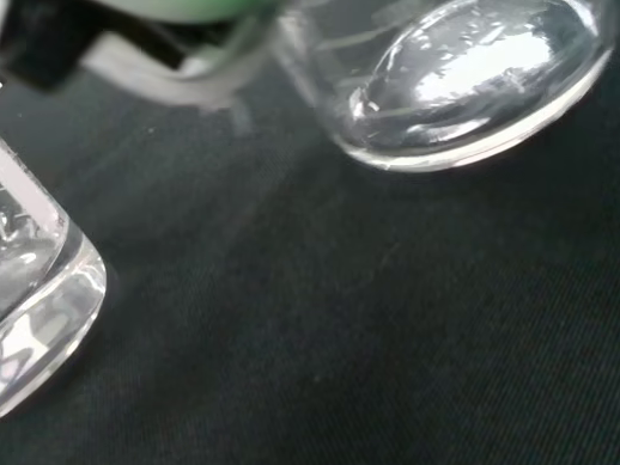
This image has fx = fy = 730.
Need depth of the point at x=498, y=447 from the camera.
9.1cm
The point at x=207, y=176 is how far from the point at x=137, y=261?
3.4cm
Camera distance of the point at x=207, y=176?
20.1cm
